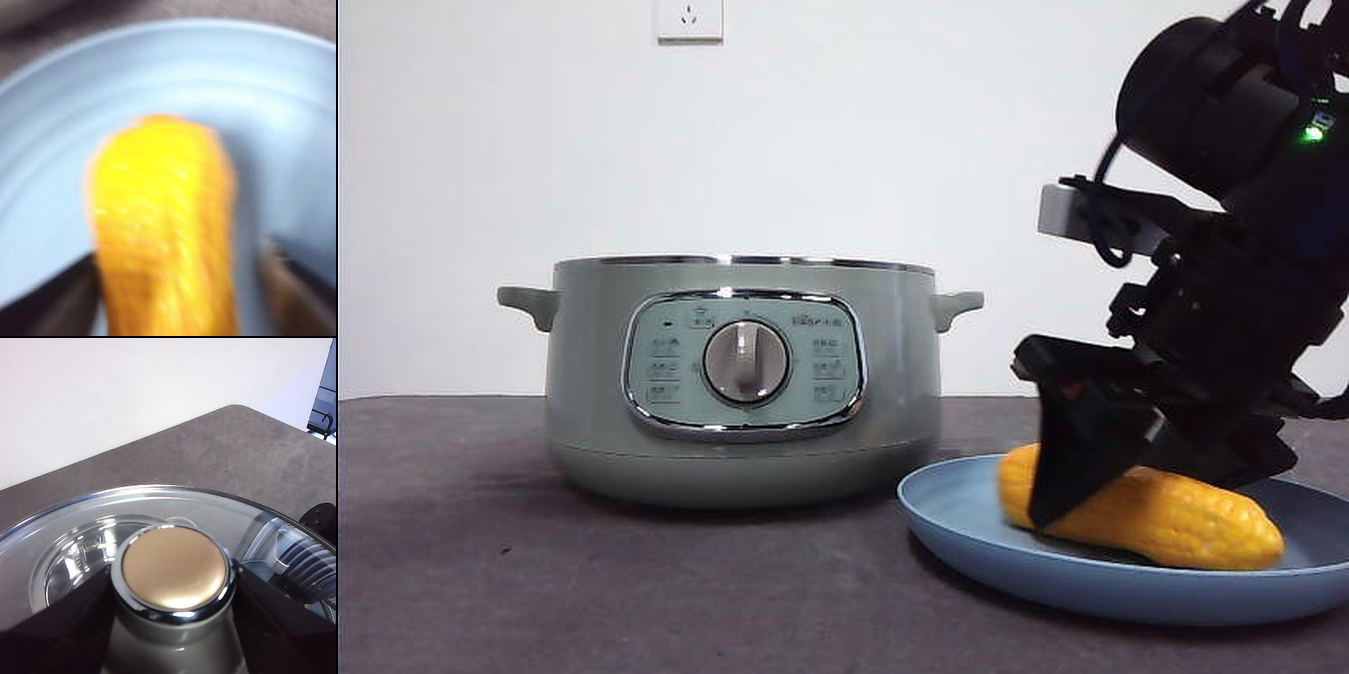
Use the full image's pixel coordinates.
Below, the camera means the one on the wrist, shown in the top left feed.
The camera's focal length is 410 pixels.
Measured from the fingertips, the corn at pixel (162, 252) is 0.031 m away.
